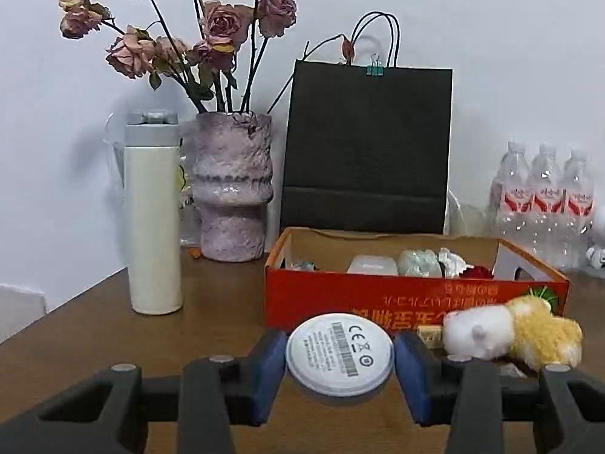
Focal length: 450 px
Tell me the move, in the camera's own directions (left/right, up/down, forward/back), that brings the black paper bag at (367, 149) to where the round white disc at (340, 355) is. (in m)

left 0.036 m, down 0.159 m, back 0.546 m

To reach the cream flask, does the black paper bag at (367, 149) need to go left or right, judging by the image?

left

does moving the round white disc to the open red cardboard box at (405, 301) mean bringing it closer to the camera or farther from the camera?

farther

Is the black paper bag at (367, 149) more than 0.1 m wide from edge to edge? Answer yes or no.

yes

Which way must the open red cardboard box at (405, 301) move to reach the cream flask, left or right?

left

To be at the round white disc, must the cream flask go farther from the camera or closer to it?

closer

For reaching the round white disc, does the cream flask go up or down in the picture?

down

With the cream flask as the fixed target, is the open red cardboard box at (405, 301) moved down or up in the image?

up

